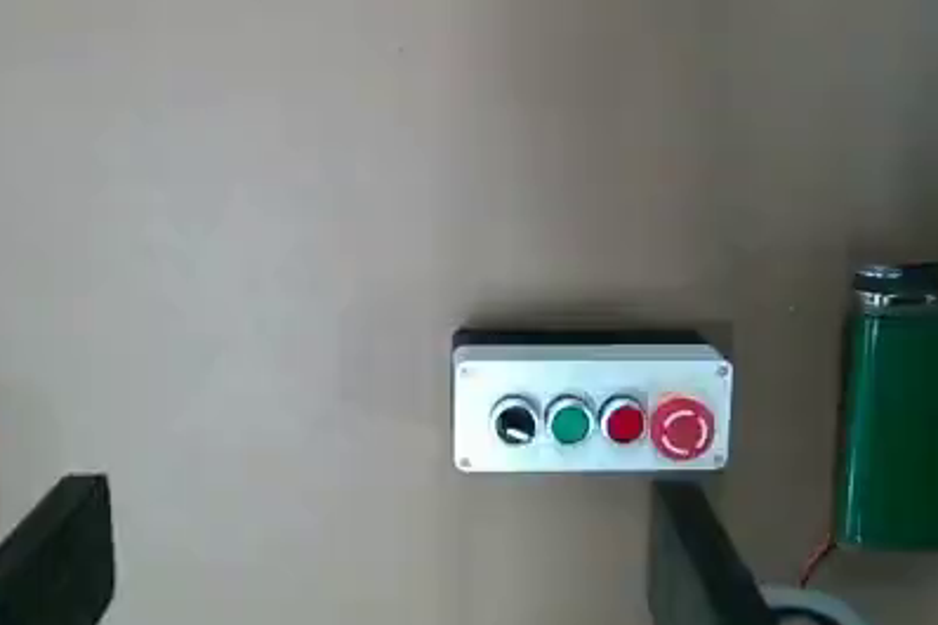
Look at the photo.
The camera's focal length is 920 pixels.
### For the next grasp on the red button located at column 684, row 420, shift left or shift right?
right

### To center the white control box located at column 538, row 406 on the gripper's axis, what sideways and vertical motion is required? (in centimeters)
6.4 centimeters to the right, then 12.7 centimeters down

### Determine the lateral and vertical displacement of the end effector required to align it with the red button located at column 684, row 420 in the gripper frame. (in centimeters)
15.1 centimeters to the right, then 13.2 centimeters down

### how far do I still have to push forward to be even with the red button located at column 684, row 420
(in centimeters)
37.9 centimeters

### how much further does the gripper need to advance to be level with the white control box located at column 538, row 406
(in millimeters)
390 millimeters

